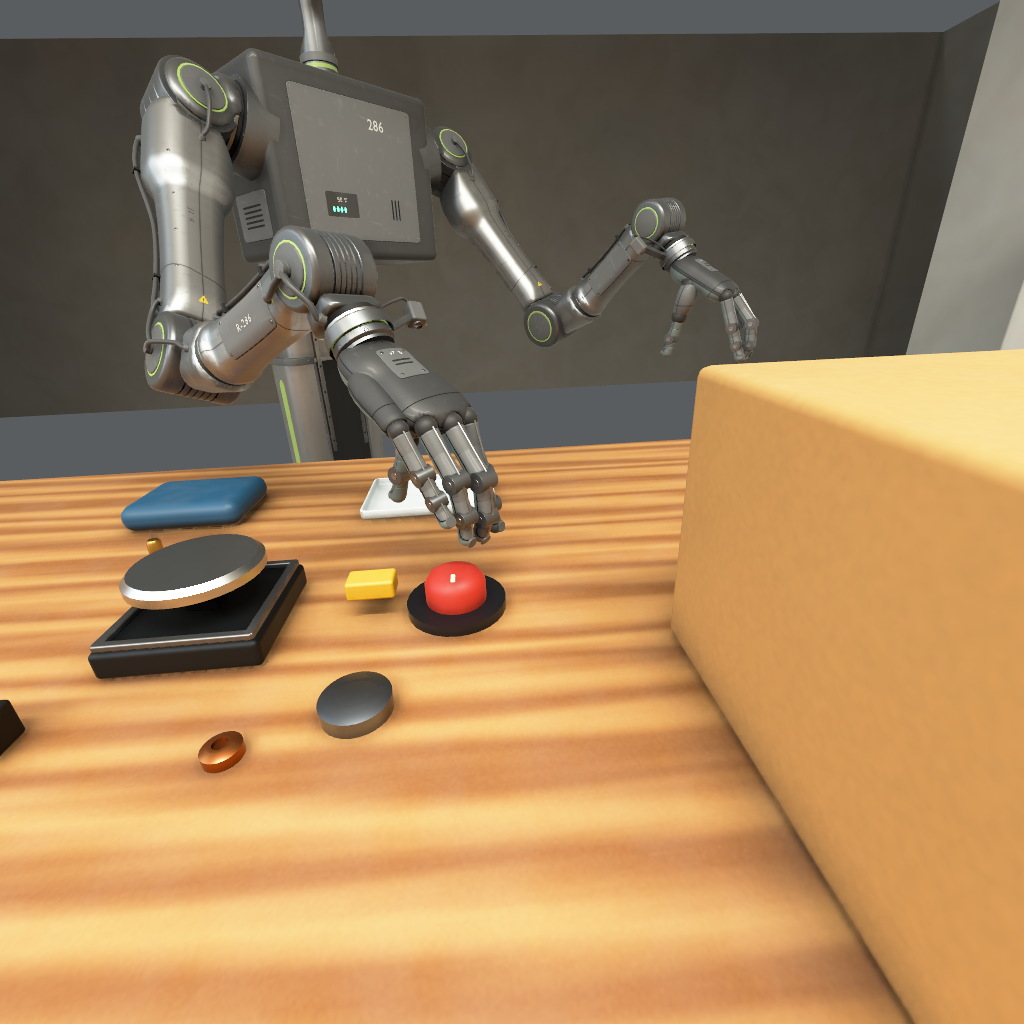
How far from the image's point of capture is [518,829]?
27.6 centimetres

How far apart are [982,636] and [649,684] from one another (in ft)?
0.779

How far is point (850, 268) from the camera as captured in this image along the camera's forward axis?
565.6 cm

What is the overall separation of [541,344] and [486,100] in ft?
16.488

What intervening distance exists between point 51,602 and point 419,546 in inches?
14.54

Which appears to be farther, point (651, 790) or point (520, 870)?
point (651, 790)

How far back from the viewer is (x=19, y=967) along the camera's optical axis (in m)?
0.226

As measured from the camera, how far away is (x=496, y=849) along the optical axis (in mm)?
266

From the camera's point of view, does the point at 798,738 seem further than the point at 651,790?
No

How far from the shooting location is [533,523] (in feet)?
2.089

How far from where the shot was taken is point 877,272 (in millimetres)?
5698

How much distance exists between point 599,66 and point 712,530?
6.130 metres

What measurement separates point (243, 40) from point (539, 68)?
264.4 centimetres

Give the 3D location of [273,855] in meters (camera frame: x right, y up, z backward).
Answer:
(-0.127, -0.183, -0.268)

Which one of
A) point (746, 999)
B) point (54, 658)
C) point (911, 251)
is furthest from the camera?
point (911, 251)

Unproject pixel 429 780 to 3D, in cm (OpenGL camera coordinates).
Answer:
(-5.0, -16.3, -30.5)

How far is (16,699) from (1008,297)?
12.643 feet

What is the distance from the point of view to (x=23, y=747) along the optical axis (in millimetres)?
340

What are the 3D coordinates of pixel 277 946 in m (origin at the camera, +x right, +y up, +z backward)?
(-0.107, -0.199, -0.230)

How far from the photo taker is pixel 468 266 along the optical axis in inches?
209.07

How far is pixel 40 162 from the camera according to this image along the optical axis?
465.6 cm

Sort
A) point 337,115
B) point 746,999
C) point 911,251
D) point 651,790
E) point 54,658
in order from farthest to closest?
1. point 911,251
2. point 337,115
3. point 54,658
4. point 651,790
5. point 746,999

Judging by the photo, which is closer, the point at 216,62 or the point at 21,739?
the point at 21,739
